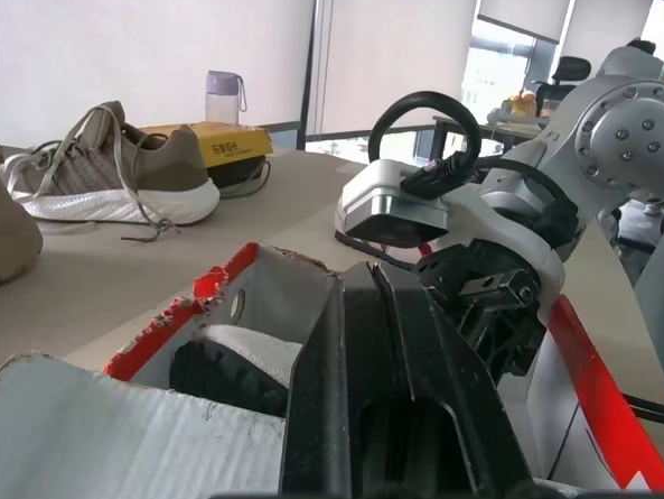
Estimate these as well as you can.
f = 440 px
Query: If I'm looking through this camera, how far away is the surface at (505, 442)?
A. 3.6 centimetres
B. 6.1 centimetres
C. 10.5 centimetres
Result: B
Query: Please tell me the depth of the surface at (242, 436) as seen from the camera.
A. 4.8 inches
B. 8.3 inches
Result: A
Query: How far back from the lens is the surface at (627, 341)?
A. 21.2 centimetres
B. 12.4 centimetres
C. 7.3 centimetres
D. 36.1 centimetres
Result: D
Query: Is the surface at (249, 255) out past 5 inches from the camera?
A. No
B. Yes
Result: B
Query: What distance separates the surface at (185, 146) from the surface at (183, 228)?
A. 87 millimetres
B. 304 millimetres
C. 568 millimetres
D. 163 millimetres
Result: A
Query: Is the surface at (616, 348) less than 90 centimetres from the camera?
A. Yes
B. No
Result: A
